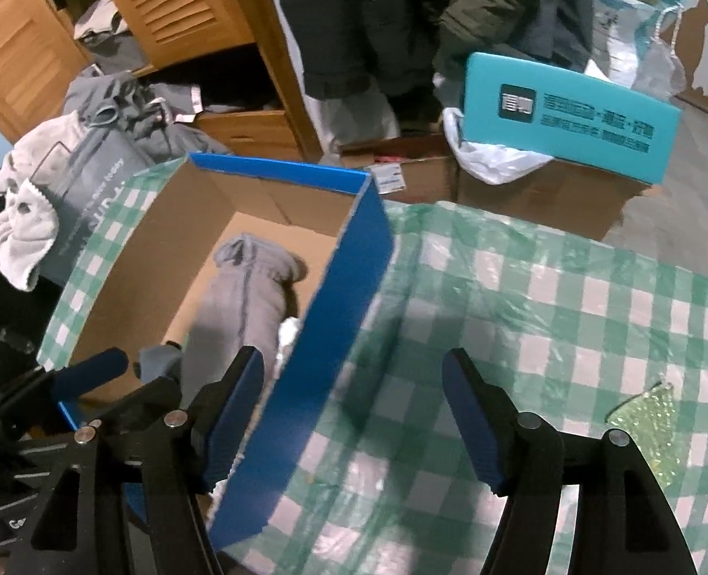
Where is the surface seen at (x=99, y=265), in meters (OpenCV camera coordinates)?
(-0.438, -0.032, 0.450)

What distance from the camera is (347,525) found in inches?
8.82

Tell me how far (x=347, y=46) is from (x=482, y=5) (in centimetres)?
23.3

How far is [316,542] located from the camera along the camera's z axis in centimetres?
21.9

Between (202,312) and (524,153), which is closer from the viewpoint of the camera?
(202,312)

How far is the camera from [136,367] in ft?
1.001

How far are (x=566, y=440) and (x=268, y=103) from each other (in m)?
1.055

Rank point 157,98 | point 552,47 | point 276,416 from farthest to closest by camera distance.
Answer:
point 157,98
point 552,47
point 276,416

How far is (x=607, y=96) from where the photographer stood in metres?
0.297

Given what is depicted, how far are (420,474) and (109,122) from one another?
742 millimetres

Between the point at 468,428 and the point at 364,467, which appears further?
the point at 364,467

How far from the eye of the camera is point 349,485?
237mm

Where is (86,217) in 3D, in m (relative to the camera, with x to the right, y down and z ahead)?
(-0.521, -0.128, 0.482)

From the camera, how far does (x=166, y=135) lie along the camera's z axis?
803 mm

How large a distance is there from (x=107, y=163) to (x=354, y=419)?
2.113ft

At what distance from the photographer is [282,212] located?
1.148 ft

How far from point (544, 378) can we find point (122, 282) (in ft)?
1.382

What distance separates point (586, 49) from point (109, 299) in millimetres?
654

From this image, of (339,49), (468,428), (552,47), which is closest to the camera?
(468,428)

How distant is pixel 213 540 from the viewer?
0.167 metres

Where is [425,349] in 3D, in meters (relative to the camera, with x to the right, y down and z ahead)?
(0.061, 0.053, 0.278)

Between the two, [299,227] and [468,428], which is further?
[299,227]

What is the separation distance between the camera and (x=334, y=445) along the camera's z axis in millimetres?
260
